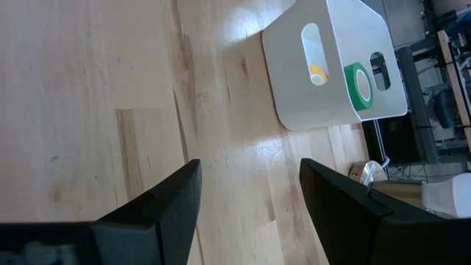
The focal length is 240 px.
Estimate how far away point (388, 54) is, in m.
0.338
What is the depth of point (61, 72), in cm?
13.7
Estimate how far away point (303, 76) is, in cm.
22.9
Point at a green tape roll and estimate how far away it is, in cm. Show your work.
Position in the image: (358, 82)
Edge pixels: (354, 63), (365, 109)
Span in the image = sqrt((365 - 354)^2 + (109 - 63)^2) = 47 px
Physical span ≈ 6.0 cm
Distance from the camera = focal length * physical span / span in the image = 240 * 6.0 / 47 = 30.6 cm
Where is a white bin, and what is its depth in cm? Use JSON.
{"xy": [326, 36], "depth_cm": 20.7}
